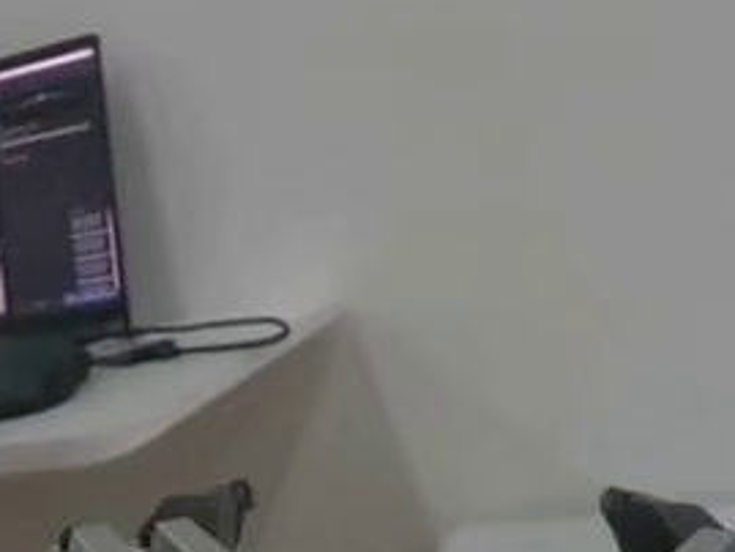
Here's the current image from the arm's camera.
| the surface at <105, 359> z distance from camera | 61 cm |
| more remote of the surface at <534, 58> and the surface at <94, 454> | the surface at <534, 58> |
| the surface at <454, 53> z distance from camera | 70 cm |
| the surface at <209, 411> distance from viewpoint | 81 cm |
